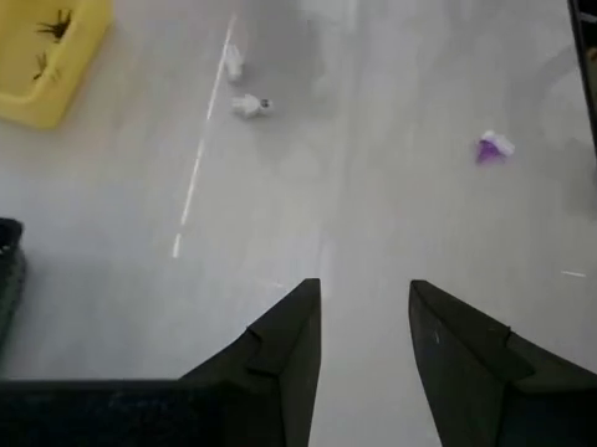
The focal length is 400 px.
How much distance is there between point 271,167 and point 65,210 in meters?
0.158

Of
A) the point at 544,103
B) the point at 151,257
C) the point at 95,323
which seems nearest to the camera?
the point at 95,323

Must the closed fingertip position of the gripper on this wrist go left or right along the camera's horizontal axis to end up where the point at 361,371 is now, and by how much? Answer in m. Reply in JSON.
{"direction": "right", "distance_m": 0.030}

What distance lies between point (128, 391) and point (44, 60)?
15.13 inches

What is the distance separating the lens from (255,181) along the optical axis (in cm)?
34.2

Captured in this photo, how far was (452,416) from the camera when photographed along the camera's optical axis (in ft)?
0.248

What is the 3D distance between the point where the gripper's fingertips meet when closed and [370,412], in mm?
227

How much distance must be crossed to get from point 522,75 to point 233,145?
1.133 feet

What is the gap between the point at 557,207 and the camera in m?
0.392

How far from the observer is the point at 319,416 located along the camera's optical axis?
0.290 m

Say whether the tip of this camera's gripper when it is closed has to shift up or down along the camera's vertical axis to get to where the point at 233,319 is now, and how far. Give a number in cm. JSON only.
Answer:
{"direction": "down", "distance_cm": 5.1}

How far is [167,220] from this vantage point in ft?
1.045

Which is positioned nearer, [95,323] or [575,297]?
[95,323]

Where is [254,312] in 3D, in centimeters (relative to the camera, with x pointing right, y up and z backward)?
(-3.3, -6.7, -30.6)

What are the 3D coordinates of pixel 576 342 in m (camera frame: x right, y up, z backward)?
(0.255, -0.109, -0.346)

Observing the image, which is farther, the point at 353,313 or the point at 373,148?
the point at 373,148

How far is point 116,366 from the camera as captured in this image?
27.9cm

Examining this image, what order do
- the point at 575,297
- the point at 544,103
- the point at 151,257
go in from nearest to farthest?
1. the point at 151,257
2. the point at 575,297
3. the point at 544,103

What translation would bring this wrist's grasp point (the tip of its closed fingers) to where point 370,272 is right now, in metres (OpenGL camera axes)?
(0.041, -0.021, -0.225)

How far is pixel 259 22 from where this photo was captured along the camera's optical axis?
398mm

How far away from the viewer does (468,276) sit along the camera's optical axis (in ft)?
1.142

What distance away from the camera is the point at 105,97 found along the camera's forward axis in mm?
343

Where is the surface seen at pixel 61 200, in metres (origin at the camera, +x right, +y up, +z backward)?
(-0.174, 0.017, -0.310)

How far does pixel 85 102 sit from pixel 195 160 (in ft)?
0.327

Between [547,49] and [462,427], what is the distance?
544mm

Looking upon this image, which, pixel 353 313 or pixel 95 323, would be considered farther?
pixel 353 313

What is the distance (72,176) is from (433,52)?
36.8 cm
